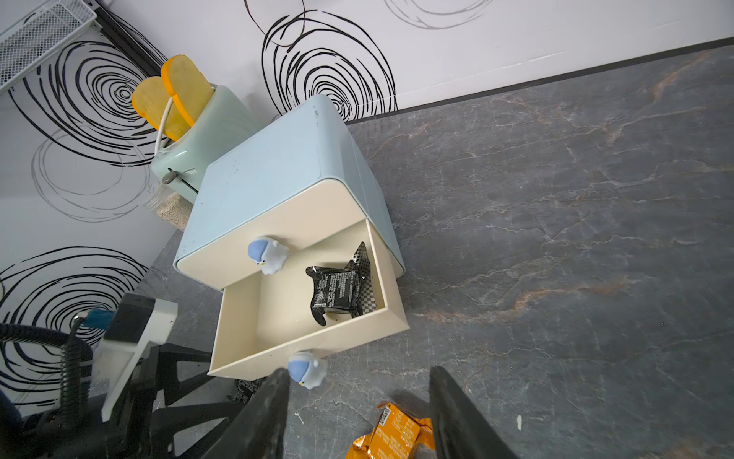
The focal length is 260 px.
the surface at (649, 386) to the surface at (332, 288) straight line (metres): 0.24
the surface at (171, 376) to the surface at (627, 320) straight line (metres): 0.45
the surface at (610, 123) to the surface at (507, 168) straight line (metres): 0.11
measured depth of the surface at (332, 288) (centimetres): 24
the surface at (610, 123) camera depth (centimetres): 28
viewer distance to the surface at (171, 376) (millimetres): 299
